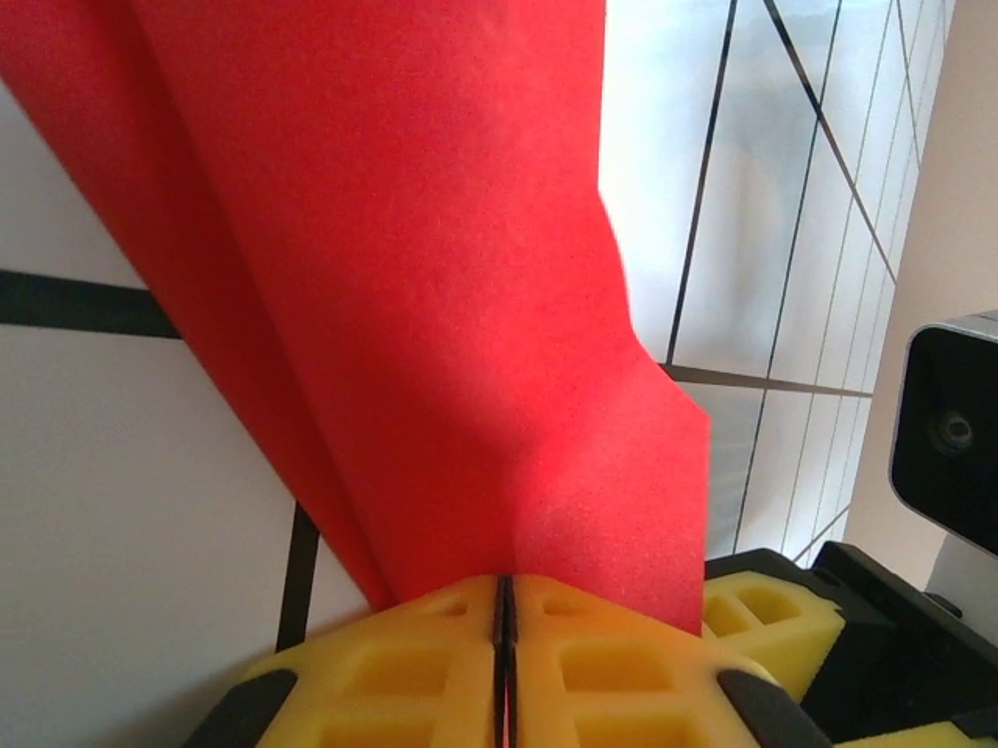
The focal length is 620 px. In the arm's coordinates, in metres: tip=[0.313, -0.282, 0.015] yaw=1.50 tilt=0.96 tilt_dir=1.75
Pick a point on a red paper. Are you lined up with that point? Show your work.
Red paper: pixel (421, 265)
Going straight down, the gripper lands at: (470, 586)
Offset right in the image ≈ -0.016 m
Offset up in the image ≈ 0.051 m
Image right, in the arm's axes = (cos(yaw), sin(yaw)) = (cos(1.50), sin(1.50)) = (0.071, 0.997)
Image up, in the arm's axes = (-sin(yaw), cos(yaw)) = (-0.997, 0.071)
Move = offset right * image right + offset up * image up = -0.016 * (0.071, 0.997) + 0.051 * (-0.997, 0.071) = (-0.052, -0.012) m
Goal = tip + move = (0.313, -0.282) + (-0.052, -0.012) = (0.261, -0.294) m
Distance to move = sqrt((-0.052)^2 + (-0.012)^2) = 0.053 m
Lined up (within 0.02 m)? 0.053 >= 0.02, so no
